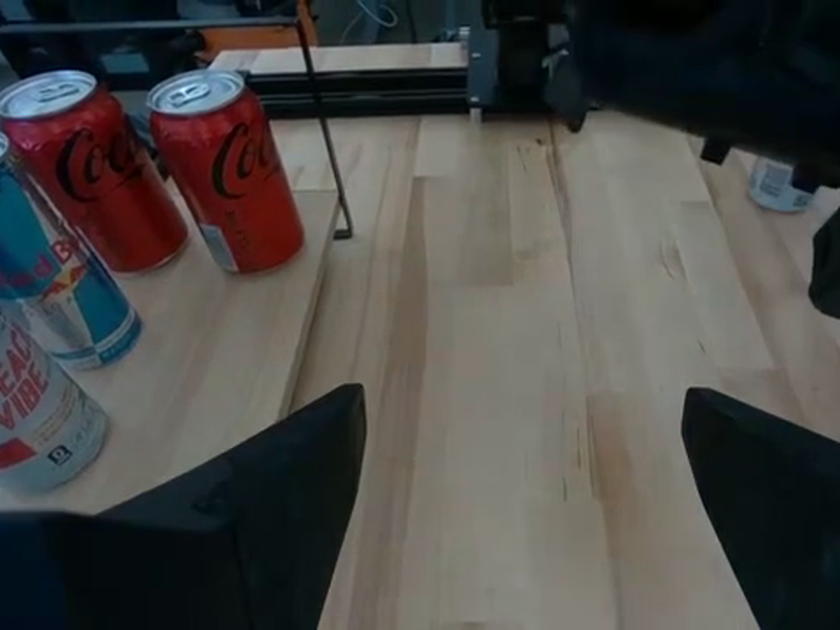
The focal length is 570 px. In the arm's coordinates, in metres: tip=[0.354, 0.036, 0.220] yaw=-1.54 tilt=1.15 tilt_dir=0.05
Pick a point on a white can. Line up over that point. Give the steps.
White can: at (13, 419)
Where the gripper would land: below the image
Offset right in the image ≈ -0.234 m
Offset up in the image ≈ 0.086 m
Image right, in the arm's axes = (cos(yaw), sin(yaw)) = (cos(-1.54), sin(-1.54)) = (0.031, -1.000)
Image up, in the arm's axes = (-sin(yaw), cos(yaw)) = (1.000, 0.031)
Move = offset right × image right + offset up × image up = -0.234 × (0.031, -1.000) + 0.086 × (1.000, 0.031) = (0.079, 0.237) m
Target = tip + move = (0.354, 0.036) + (0.079, 0.237) = (0.433, 0.273) m
Distance to move = √(0.079² + 0.237²) = 0.250 m
Lined up to begin with (within 0.02 m)? 0.250 ≥ 0.02, so no
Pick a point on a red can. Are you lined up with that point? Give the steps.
Red can: at (67, 128)
Where the gripper would land: below the image
Offset right in the image ≈ -0.256 m
Offset up in the image ≈ 0.241 m
Image right, in the arm's axes = (cos(yaw), sin(yaw)) = (cos(-1.54), sin(-1.54)) = (0.031, -1.000)
Image up, in the arm's axes = (-sin(yaw), cos(yaw)) = (1.000, 0.031)
Move = offset right × image right + offset up × image up = -0.256 × (0.031, -1.000) + 0.241 × (1.000, 0.031) = (0.233, 0.263) m
Target = tip + move = (0.354, 0.036) + (0.233, 0.263) = (0.587, 0.299) m
Distance to move = √(0.233² + 0.263²) = 0.351 m
Lined up (within 0.02 m)? 0.351 ≥ 0.02, so no
